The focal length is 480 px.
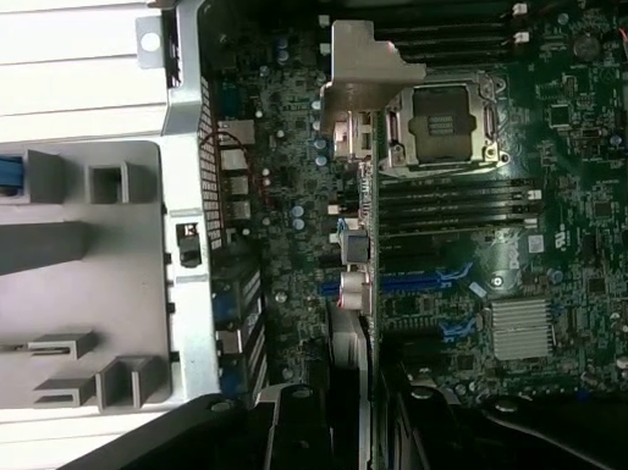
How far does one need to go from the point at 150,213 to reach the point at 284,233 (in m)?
0.11

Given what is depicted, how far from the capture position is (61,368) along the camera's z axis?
0.38m

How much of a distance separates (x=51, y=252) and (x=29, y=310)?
0.08 metres

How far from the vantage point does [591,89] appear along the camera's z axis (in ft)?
1.16

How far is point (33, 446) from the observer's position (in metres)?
0.39

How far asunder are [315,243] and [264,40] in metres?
0.16

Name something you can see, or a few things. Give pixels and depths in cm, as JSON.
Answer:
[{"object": "table", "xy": [44, 29], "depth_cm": 37.5}]

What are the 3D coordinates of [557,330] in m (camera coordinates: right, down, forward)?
(0.187, 0.073, 0.366)

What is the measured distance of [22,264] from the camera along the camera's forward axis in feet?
0.97

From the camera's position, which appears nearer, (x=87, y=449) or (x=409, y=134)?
(x=409, y=134)

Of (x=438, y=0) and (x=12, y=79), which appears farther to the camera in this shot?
(x=12, y=79)

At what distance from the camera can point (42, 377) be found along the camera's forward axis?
15.14 inches

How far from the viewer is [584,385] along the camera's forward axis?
1.208ft

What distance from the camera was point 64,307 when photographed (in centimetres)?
38.3

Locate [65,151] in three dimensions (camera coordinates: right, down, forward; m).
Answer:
(-0.195, -0.065, 0.377)

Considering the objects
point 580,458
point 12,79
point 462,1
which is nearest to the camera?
point 580,458

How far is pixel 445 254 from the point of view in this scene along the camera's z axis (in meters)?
0.36

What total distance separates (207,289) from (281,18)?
0.759 feet
